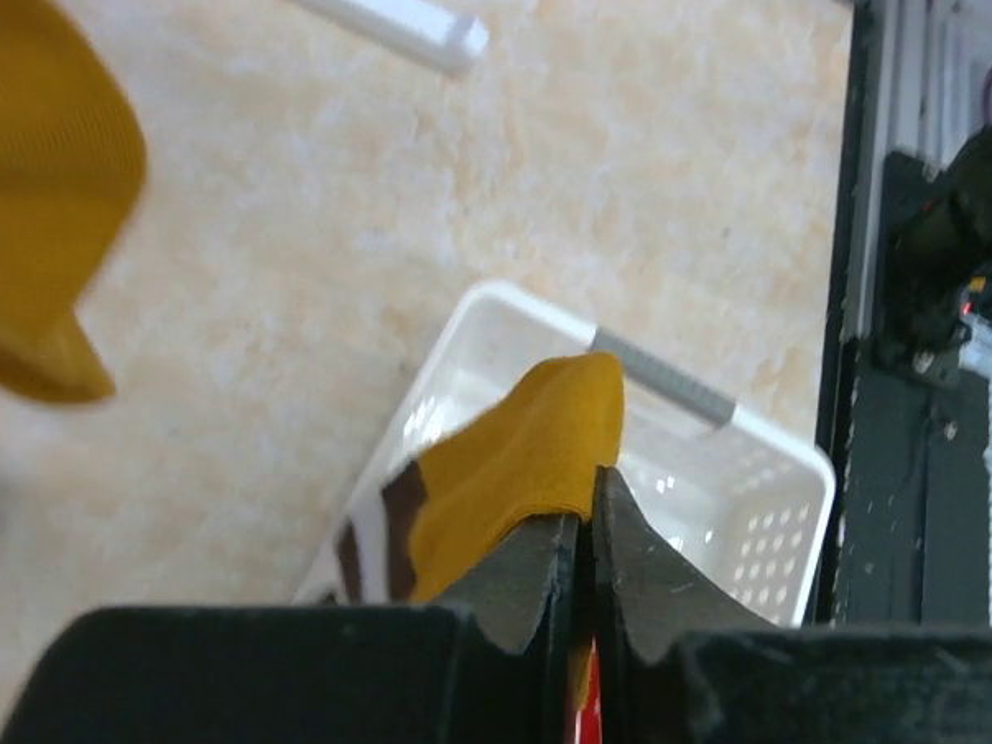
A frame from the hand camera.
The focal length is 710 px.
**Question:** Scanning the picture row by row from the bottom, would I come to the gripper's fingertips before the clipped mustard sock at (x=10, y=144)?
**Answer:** yes

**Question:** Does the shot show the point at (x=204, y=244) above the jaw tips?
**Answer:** yes

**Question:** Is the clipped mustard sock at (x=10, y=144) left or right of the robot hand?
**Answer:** left

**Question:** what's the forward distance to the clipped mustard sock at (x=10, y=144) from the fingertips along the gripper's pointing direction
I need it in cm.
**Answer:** 3.3 cm

